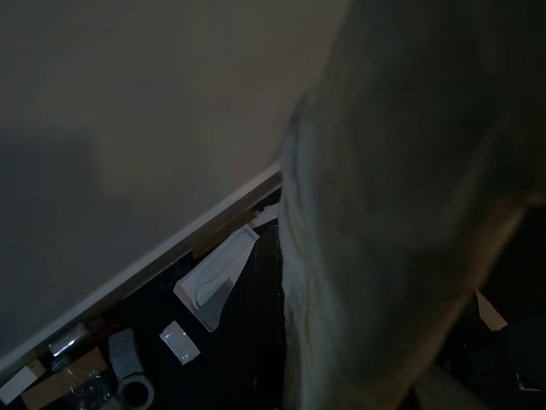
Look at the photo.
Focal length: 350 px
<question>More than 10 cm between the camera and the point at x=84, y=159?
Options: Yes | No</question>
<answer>Yes</answer>
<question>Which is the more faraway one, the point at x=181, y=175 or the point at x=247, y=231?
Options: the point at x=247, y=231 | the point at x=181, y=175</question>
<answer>the point at x=247, y=231</answer>
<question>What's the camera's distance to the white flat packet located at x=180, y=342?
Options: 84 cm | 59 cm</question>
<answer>59 cm</answer>
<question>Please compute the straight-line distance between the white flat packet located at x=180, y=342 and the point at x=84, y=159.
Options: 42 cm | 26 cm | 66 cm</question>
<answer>42 cm</answer>
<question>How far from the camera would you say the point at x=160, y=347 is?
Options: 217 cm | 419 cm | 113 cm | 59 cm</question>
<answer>59 cm</answer>
